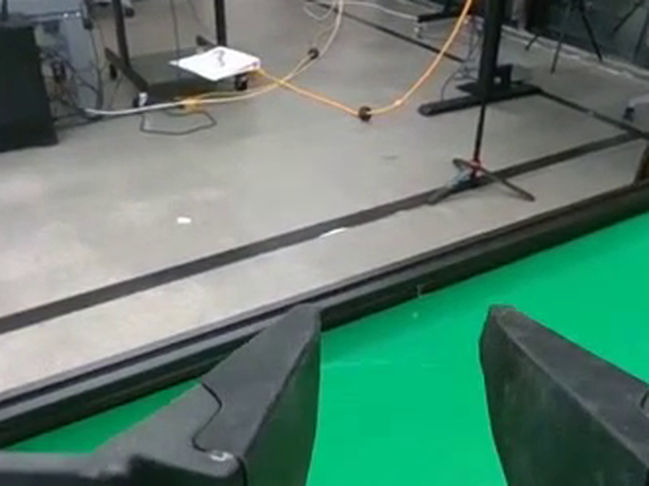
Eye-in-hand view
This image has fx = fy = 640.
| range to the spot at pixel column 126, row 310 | 67 inches |
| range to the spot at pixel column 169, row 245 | 78 inches |
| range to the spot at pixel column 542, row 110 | 119 inches |
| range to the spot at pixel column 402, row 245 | 79 inches |
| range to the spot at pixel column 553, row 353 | 3 inches |
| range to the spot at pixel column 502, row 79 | 126 inches |
